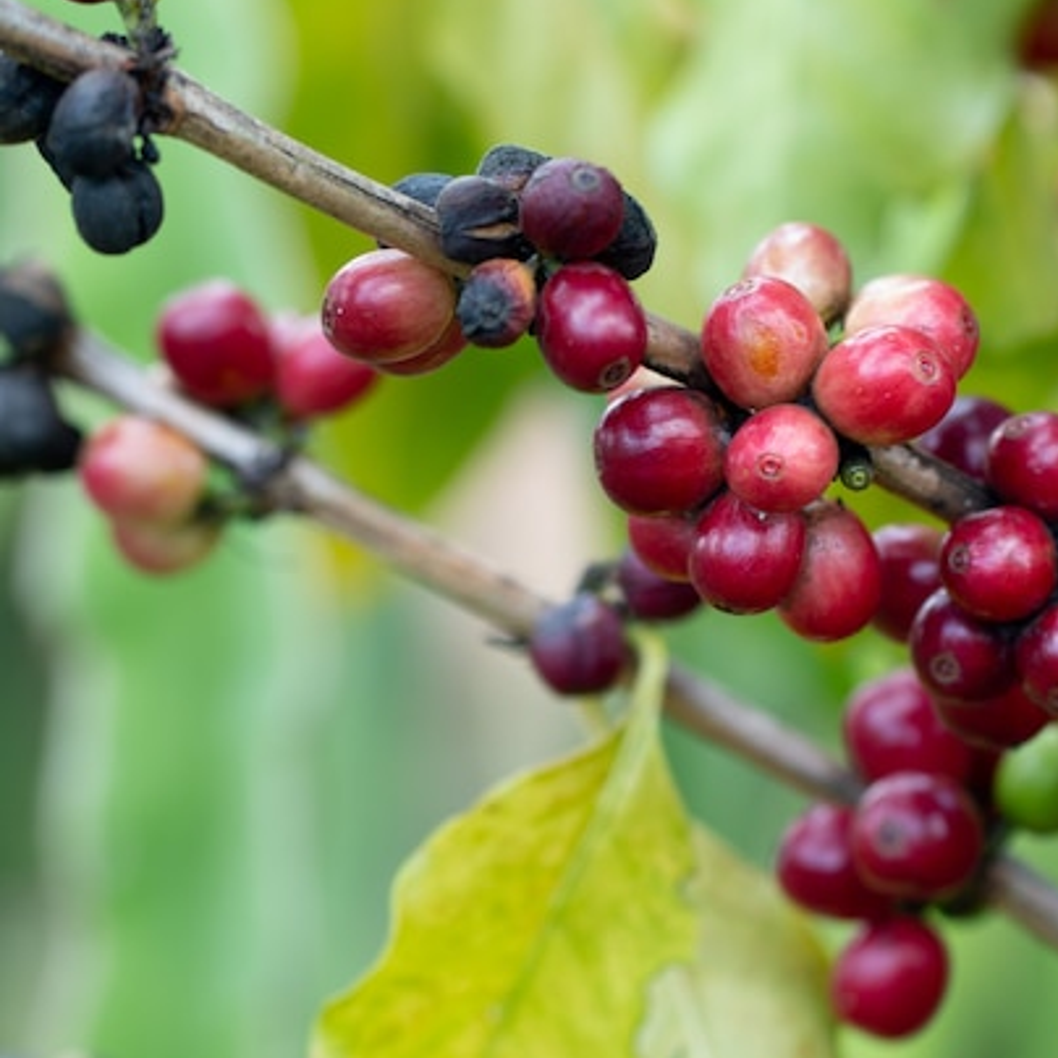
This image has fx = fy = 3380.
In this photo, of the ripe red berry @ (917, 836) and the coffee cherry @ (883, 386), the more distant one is the ripe red berry.
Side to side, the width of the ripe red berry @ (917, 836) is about 1.4 cm.
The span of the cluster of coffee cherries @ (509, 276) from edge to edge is 3.0 cm.
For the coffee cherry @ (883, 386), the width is 1.3 cm.
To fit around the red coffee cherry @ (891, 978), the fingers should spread 1.3 cm.
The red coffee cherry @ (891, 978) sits 38.7 cm from the camera.
